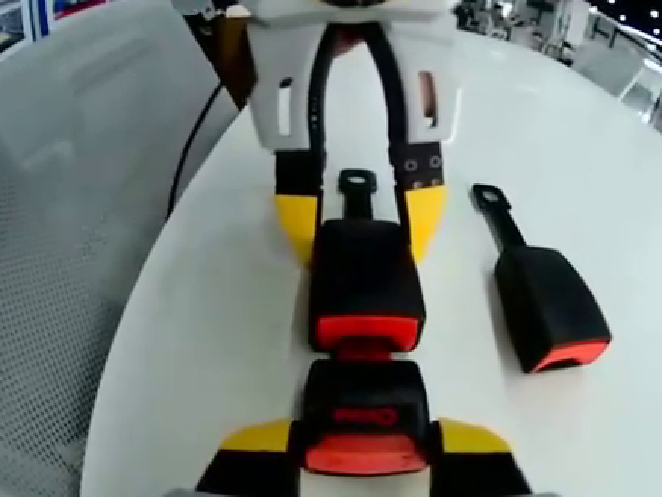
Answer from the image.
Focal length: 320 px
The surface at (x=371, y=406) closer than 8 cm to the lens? Nope.
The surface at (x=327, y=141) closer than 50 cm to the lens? Yep.
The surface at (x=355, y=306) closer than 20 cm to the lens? Yep.
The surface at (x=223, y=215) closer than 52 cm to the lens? Yep.
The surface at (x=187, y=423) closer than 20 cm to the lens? Yep.
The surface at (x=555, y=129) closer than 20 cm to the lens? Nope.
